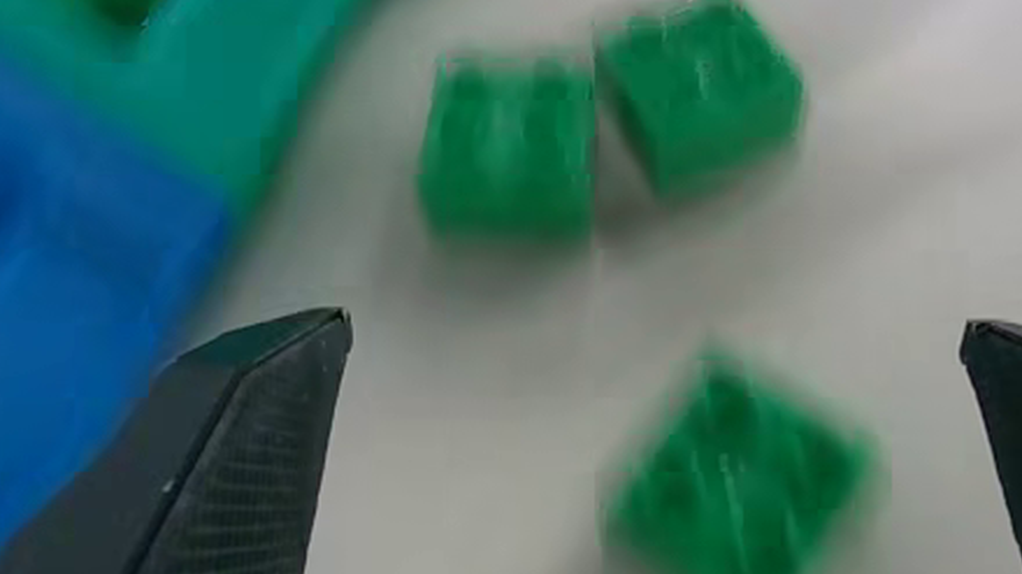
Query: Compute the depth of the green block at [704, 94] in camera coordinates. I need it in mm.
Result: 171 millimetres
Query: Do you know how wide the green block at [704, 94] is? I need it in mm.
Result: 33 millimetres
